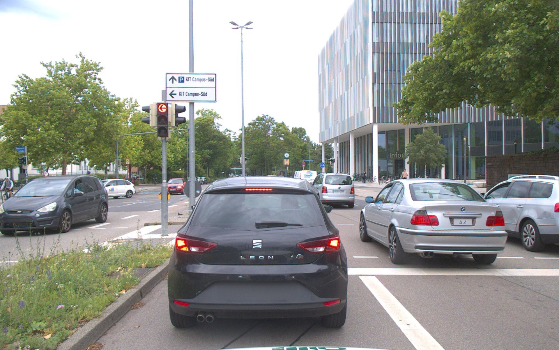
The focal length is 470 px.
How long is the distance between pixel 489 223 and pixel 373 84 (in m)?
62.1

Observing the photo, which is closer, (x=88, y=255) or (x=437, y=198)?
(x=437, y=198)

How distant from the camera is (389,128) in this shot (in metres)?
74.6

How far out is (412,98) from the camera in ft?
73.4

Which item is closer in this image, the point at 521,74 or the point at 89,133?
the point at 521,74

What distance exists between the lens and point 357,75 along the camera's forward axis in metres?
73.2

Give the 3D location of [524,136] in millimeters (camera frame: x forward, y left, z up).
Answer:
(61821, -31584, 4488)

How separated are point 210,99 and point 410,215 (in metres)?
10.1

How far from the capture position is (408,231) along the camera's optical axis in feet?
24.4

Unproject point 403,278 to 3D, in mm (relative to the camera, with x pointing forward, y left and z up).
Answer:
(6949, -1769, -1500)

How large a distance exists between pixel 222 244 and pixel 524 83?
55.2 ft

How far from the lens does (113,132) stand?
43725 mm

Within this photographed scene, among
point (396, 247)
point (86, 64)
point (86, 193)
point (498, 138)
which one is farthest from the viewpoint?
point (498, 138)

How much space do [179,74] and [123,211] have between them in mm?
8909

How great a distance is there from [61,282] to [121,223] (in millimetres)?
11031

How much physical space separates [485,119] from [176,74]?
194 ft

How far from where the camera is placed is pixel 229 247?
4.02 meters

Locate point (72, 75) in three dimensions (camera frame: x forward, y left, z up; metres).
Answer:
(46.79, 21.09, 9.13)

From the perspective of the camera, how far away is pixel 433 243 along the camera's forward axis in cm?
656

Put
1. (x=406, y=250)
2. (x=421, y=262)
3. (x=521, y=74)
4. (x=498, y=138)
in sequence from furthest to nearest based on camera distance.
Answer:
(x=498, y=138), (x=521, y=74), (x=406, y=250), (x=421, y=262)

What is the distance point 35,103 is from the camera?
43.1 meters

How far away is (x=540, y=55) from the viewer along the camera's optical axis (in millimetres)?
16825
